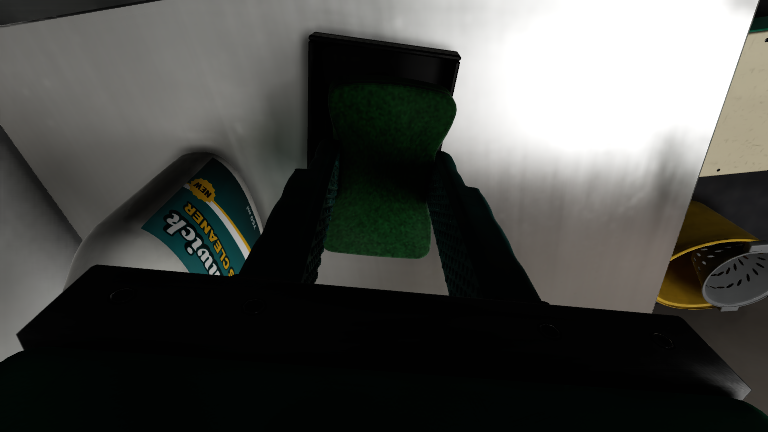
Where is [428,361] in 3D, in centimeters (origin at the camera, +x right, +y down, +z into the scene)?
(0.8, 2.5, 6.5)

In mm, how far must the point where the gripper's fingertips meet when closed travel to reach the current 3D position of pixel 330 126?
73

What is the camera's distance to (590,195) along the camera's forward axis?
0.929ft

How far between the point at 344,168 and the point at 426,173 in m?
0.04

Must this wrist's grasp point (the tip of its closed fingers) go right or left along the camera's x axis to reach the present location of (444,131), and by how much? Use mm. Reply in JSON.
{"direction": "right", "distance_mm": 29}

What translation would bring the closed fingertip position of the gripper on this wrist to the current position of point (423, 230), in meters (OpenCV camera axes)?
(0.022, 0.036, 0.003)

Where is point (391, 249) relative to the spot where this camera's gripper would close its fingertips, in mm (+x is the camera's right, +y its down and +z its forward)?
(4, 47, 11)

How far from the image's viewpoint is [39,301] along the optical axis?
299 millimetres

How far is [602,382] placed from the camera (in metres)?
0.07

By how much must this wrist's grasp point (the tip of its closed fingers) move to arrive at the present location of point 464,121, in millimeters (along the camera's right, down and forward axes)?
(55, -37, 50)

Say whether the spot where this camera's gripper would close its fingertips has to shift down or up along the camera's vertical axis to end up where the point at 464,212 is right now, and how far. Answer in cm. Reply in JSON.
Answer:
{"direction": "down", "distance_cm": 2.6}

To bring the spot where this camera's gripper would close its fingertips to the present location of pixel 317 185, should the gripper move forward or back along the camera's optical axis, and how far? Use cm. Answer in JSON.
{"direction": "back", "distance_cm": 6.2}

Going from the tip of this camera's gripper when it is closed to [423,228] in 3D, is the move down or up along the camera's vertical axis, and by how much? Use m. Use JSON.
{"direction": "down", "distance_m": 0.035}

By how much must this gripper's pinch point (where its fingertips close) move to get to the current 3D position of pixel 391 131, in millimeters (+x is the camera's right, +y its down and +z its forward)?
(4, -14, -23)

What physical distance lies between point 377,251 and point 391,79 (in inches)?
3.71

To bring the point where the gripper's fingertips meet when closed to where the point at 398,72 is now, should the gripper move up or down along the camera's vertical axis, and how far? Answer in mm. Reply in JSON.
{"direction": "up", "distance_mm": 63}

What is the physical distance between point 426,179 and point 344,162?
0.04 meters

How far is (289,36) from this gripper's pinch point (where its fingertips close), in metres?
0.10

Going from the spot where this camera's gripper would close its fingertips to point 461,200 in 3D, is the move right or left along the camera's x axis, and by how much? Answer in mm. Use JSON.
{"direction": "right", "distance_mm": 31}

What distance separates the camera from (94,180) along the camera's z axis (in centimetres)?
29.5
